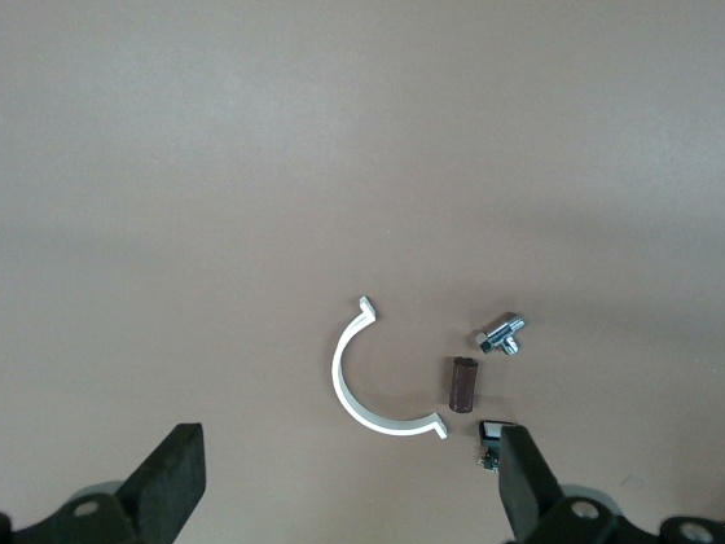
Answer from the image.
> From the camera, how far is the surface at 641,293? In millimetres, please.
574
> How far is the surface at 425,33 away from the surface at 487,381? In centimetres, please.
41.0
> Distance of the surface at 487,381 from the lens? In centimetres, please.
61.5
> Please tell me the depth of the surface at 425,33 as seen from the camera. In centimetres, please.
53.1
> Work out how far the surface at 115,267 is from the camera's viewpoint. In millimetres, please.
623
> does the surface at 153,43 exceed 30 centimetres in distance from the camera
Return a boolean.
True
